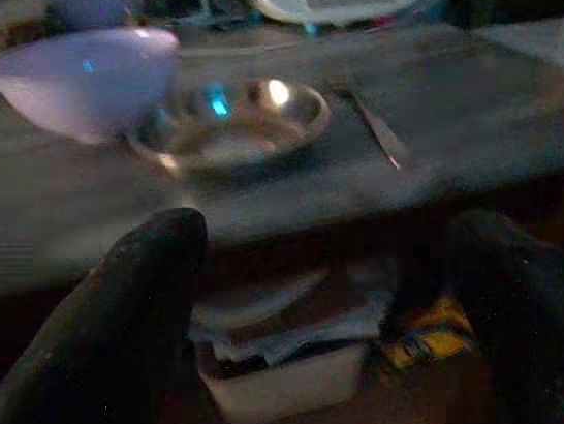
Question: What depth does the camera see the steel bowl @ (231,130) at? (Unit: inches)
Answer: approx. 13.0 inches

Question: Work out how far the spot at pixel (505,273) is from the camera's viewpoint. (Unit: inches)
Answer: approx. 2.9 inches

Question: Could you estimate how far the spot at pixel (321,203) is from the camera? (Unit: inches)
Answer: approx. 10.3 inches

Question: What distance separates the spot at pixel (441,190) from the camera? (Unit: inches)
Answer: approx. 10.8 inches

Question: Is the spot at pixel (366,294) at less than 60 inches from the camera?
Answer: yes

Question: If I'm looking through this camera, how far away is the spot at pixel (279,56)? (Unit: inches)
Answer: approx. 19.8 inches

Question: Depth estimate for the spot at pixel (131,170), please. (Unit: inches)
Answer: approx. 12.0 inches

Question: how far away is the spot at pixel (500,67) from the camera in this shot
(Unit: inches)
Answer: approx. 16.4 inches

